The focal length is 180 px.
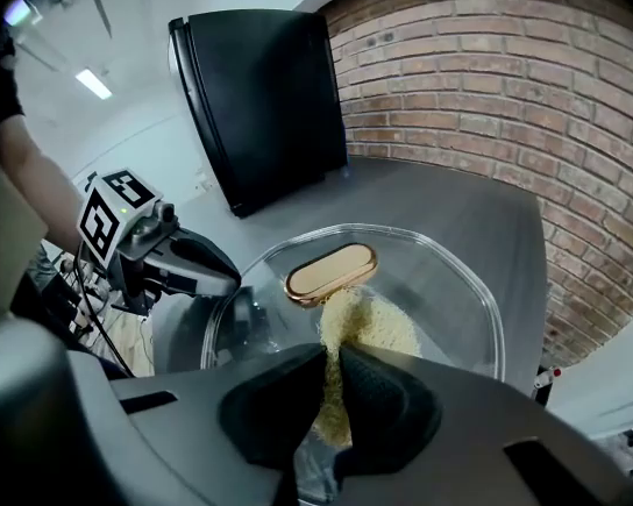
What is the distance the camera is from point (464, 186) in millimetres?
327

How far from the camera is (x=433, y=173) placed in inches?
16.47

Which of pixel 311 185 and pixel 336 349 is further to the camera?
pixel 311 185

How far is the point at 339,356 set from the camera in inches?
3.84

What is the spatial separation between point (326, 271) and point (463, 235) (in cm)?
23.3

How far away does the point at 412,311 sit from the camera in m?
0.15

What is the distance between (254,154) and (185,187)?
3.12 m

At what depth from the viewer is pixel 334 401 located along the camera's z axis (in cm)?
9.8

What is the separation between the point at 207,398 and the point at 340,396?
91 mm

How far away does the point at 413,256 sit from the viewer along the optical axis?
203 mm

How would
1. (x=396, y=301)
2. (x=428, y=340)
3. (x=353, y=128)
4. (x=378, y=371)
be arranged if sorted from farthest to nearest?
(x=353, y=128) > (x=396, y=301) > (x=428, y=340) > (x=378, y=371)

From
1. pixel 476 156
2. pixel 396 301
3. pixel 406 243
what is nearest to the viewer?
pixel 396 301

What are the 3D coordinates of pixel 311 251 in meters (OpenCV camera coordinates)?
(-0.008, -0.002, 0.259)

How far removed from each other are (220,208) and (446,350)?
65.4cm

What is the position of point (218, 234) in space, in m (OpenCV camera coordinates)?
(-0.233, -0.044, 0.392)

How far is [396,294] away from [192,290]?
0.723ft

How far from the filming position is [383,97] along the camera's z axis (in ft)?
1.54

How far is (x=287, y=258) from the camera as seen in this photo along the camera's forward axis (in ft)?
0.85

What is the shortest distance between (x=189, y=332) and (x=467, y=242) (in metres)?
0.40

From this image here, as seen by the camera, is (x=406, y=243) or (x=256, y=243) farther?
(x=256, y=243)

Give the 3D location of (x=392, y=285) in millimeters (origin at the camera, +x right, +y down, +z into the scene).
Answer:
(84, 36, 180)

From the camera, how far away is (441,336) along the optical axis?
124 millimetres

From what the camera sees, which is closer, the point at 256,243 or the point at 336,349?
the point at 336,349
